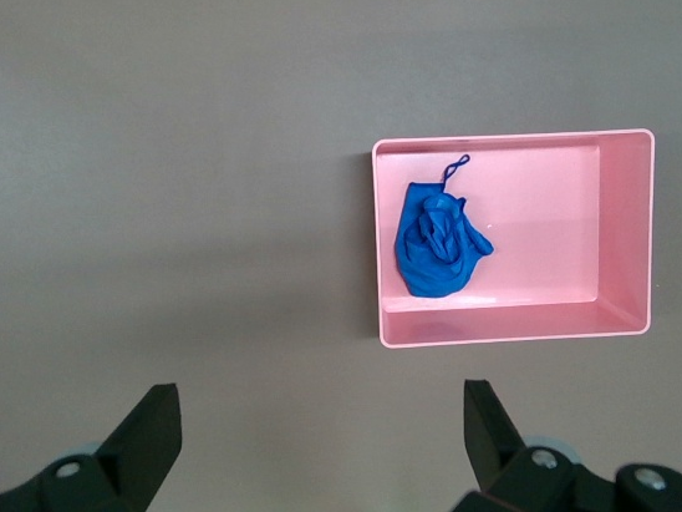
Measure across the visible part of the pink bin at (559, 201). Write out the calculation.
True size ≈ 33.0 cm
Opposite edges: (377, 244), (649, 233)
Size in pixels = √((649 - 377)² + (244 - 233)²) = 272 px
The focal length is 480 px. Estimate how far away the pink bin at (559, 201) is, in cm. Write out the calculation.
Distance from the camera = focal length × true size / size in pixels = 480 × 33.0 / 272 = 58.2 cm
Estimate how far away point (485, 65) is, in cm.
62.4
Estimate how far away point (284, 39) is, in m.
0.615
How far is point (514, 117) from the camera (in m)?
0.632
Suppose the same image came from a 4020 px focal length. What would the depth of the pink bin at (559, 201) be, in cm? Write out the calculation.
Distance from the camera = focal length × true size / size in pixels = 4020 × 33.0 / 272 = 487.7 cm
